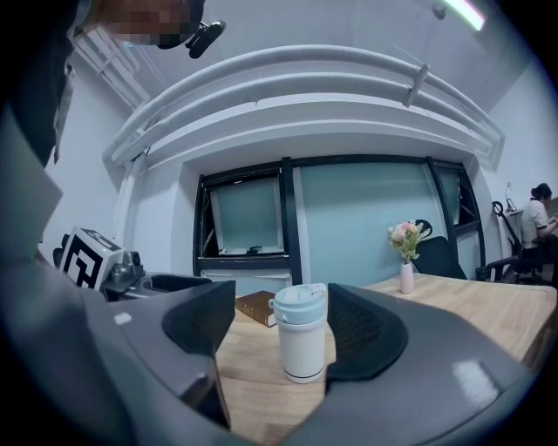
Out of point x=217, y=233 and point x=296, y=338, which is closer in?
Point x=296, y=338

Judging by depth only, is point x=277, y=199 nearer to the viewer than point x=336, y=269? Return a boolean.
False

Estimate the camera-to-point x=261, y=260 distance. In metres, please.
Around 1.046 meters

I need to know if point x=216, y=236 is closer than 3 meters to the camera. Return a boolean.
True

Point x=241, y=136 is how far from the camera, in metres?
Around 0.982 meters

